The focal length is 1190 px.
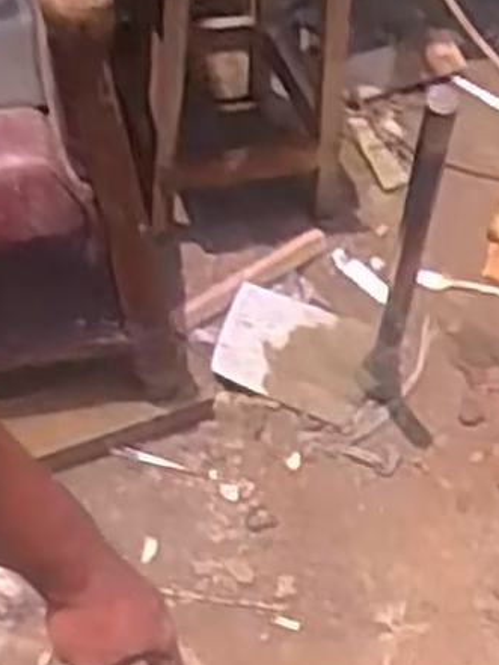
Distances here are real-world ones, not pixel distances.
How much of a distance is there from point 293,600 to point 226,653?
11.3cm

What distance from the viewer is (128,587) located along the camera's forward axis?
0.708m

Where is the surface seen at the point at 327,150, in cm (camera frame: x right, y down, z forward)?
(11.3, -25.4, 174.1)

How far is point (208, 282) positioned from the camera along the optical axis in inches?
70.15

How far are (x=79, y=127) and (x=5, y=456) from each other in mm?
700

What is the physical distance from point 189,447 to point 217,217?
368 millimetres

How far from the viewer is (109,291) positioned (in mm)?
1432

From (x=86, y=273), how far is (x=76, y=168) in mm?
153

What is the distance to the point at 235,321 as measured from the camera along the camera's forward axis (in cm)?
170.2

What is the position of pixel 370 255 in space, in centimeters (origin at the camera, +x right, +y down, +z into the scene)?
(18.3, -11.4, 182.9)

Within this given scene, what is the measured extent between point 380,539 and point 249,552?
182 mm

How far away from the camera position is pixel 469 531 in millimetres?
1607

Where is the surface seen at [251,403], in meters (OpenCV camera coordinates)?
(0.002, 0.099, 1.655)

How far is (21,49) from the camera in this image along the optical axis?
1308 millimetres

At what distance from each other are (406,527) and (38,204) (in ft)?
2.143

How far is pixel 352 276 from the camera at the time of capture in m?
1.815

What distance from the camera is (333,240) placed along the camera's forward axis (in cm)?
182.2

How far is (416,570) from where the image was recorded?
156.4 centimetres
